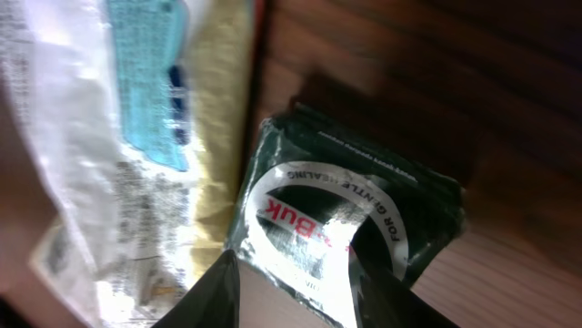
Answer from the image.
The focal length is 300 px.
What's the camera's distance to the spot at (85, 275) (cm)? 13.9 centimetres
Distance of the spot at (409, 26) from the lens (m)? 0.084 metres
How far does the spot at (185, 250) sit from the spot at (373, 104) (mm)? 94 millimetres
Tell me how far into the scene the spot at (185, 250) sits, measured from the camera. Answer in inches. 4.9 inches
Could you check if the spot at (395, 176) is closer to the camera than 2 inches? no
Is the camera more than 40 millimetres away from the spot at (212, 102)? yes
